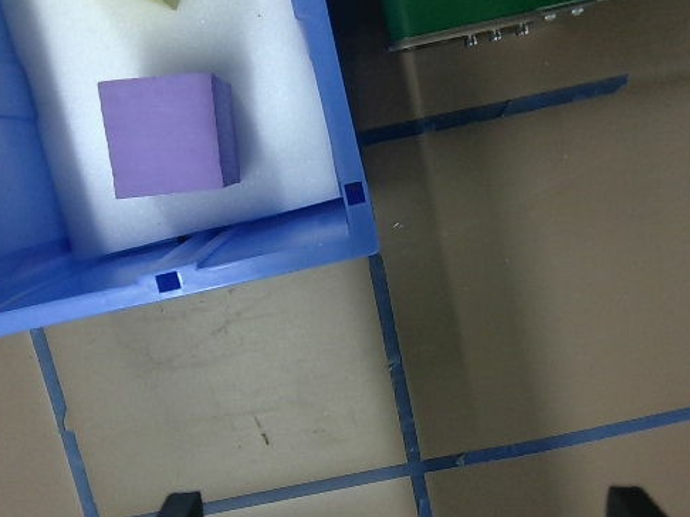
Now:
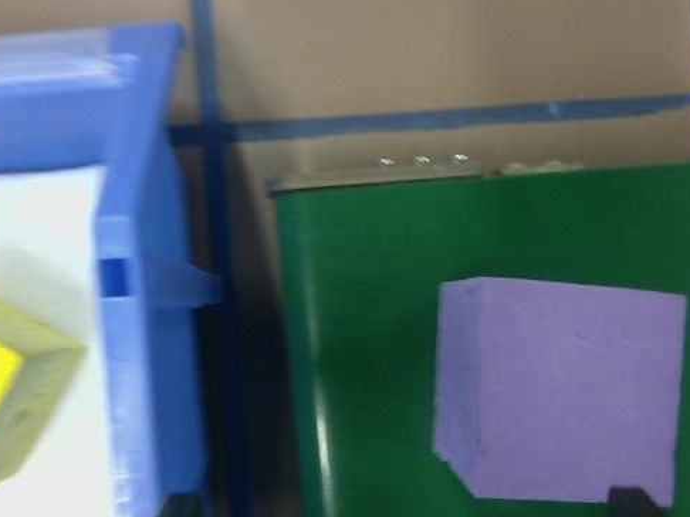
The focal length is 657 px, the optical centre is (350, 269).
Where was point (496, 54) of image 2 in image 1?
out of view
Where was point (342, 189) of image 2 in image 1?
out of view
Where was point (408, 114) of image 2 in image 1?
out of view
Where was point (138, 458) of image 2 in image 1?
out of view
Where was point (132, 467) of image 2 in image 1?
out of view
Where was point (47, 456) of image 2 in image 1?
out of view
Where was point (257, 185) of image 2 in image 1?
out of view
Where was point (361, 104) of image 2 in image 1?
out of view
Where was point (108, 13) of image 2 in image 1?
out of view
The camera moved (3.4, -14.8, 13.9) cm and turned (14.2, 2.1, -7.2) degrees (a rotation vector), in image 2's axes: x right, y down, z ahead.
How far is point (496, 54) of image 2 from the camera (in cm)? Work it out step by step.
In image 1: out of view, so can't triangulate
Depth ≈ 31.7 cm
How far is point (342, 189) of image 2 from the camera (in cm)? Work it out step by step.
In image 1: out of view, so can't triangulate
Depth ≈ 24.1 cm
